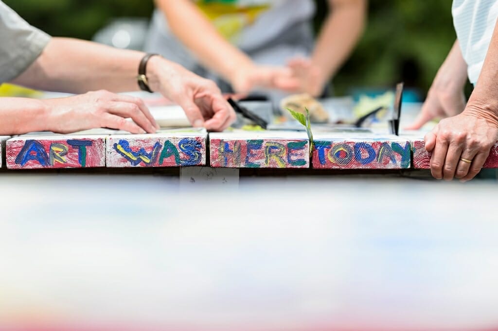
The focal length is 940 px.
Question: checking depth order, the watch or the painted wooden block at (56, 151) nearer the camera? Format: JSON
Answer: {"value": "painted wooden block"}

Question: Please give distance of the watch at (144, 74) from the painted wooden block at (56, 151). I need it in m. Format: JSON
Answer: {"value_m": 0.39}

